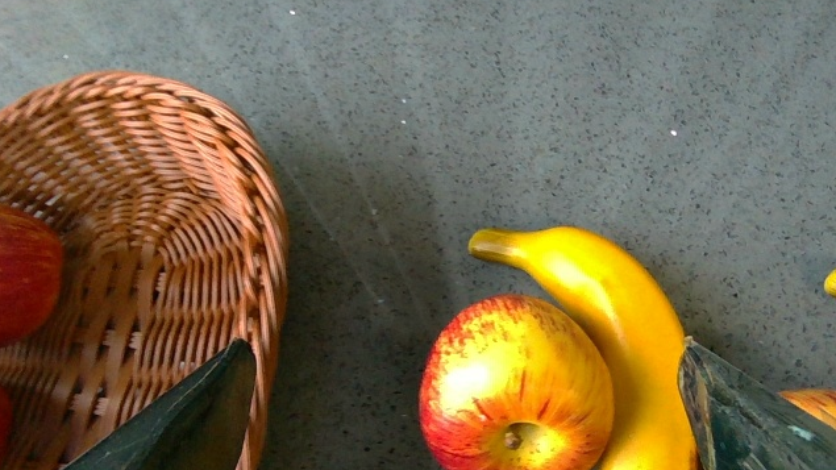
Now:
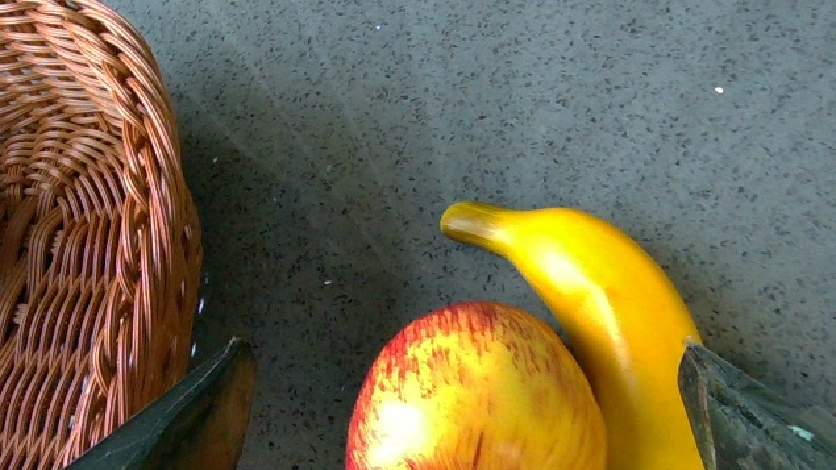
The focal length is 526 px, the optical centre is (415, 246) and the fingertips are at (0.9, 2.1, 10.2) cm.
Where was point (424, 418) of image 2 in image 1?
[482, 366]
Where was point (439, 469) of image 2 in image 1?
[496, 401]
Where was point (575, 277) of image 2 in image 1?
[578, 275]
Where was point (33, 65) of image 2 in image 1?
[139, 144]
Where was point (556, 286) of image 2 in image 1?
[563, 284]
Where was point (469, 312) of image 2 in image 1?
[503, 299]
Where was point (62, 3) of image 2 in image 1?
[179, 98]
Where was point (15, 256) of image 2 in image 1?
[127, 295]
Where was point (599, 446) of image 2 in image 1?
[607, 384]
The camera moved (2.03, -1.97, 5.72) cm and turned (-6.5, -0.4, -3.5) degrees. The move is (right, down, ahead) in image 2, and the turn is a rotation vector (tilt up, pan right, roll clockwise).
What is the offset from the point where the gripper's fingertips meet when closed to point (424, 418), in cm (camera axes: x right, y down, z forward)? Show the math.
Match in image 1: (482, 366)
Lens distortion: small
Corrected for the turn = (482, 366) rotated by (6.5, 0.4, 3.5) degrees = (479, 309)
Disparity in y = 309 - 418 = -109 px
Pixels from centre = 309 - 246 = 63 px
Depth = (focal length * move down - pixels from centre * move ahead) / disparity = (526 * (-1.97) - 63 * 5.72) / (-109) = (-1036.22 - 360.36) / (-109) = -1396.58 / (-109) = 12.8 cm
Right of the camera = (x - centre x) * depth / focal length = (424 - 415) * 12.8 / 526 = 0.2 cm
Down from the camera = (y - centre y) * depth / focal length = (418 - 246) * 12.8 / 526 = 4.2 cm
Offset = (right, down, depth) - fingertips = (0.2, 4.2, 12.8) - (0.9, 2.1, 10.2) = (-0.7, 2.1, 2.6) cm
If I closed now, would that point be between the fingertips? no
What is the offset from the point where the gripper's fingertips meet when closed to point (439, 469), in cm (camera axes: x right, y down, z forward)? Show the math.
Match in image 1: (496, 401)
Lens distortion: small
Corrected for the turn = (496, 401) rotated by (6.5, 0.4, 3.5) degrees = (490, 343)
Disparity in y = 343 - 469 = -126 px
Pixels from centre = 343 - 246 = 97 px
Depth = (focal length * move down - pixels from centre * move ahead) / disparity = (526 * (-1.97) - 97 * 5.72) / (-126) = (-1036.22 - 554.84) / (-126) = -1591.06 / (-126) = 12.6 cm
Right of the camera = (x - centre x) * depth / focal length = (439 - 415) * 12.6 / 526 = 0.6 cm
Down from the camera = (y - centre y) * depth / focal length = (469 - 246) * 12.6 / 526 = 5.3 cm
Offset = (right, down, depth) - fingertips = (0.6, 5.3, 12.6) - (0.9, 2.1, 10.2) = (-0.3, 3.2, 2.4) cm
If I closed now, would that point be between the fingertips? no
